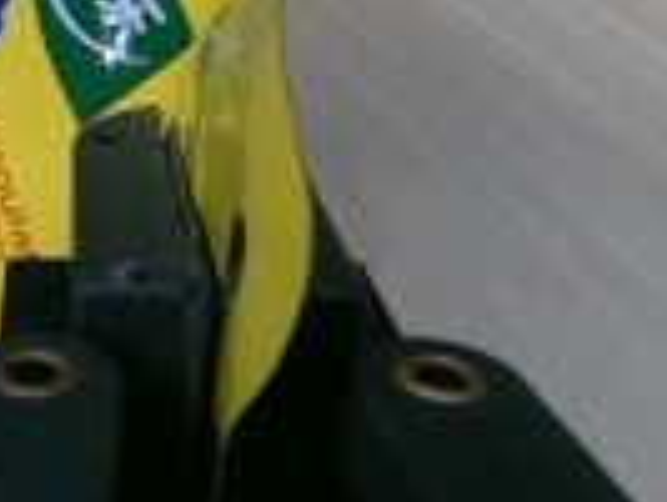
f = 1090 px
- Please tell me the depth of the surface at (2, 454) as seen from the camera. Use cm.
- That's 6.1 cm.
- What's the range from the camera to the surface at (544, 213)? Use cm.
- 23.3 cm.
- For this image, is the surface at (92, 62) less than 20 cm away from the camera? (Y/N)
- Y
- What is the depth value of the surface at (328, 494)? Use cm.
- The camera is 8.2 cm from the surface at (328, 494).
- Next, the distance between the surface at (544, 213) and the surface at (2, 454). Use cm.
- Just about 18.3 cm.
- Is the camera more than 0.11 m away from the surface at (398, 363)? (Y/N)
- N
